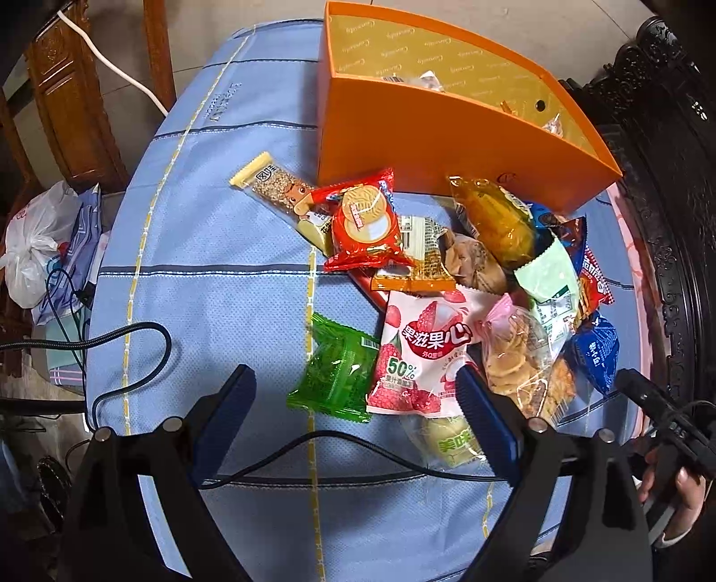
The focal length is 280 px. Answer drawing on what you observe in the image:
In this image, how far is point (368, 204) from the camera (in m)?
0.184

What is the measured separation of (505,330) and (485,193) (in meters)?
0.123

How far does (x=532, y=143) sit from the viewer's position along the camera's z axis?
0.537ft

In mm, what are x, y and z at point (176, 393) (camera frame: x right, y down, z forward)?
(-135, 74, 167)

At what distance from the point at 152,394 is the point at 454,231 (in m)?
0.298

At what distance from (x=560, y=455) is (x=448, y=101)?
7.37 inches

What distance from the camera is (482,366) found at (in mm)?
159

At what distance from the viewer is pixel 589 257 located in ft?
0.794

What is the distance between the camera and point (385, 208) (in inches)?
7.25

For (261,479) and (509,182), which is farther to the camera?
(509,182)

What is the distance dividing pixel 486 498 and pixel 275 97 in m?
0.478

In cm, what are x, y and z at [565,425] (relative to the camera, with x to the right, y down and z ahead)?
(23.1, 14.4, 20.9)

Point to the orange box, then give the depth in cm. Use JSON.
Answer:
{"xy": [439, 134], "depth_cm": 16.7}

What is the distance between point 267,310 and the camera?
19.6cm

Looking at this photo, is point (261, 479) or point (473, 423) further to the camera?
point (261, 479)

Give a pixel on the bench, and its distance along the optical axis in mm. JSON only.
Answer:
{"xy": [215, 269], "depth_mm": 196}

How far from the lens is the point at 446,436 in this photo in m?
0.156

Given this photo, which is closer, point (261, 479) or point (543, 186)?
point (261, 479)

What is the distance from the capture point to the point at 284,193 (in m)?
0.209
